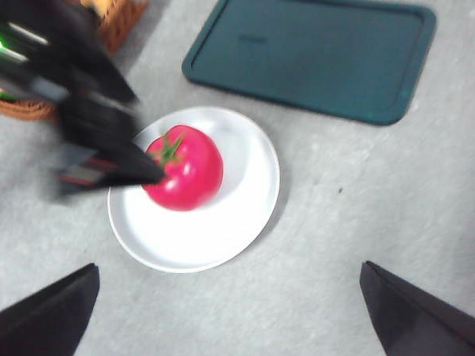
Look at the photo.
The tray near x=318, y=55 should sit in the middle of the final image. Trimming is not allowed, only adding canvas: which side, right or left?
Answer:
right
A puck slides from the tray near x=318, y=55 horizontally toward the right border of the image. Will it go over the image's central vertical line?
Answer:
no
